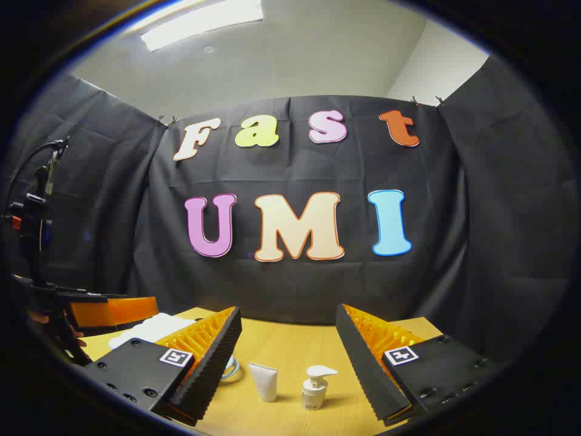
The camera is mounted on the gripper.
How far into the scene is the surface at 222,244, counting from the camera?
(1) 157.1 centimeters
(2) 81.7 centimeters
2
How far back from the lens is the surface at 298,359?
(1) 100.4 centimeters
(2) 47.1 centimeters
2
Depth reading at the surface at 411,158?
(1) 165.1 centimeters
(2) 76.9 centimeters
2
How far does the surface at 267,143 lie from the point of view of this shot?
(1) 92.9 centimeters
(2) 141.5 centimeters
1
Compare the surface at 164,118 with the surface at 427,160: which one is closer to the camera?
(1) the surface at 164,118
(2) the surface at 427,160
2
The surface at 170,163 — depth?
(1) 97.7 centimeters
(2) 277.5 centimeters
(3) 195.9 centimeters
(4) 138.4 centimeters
1
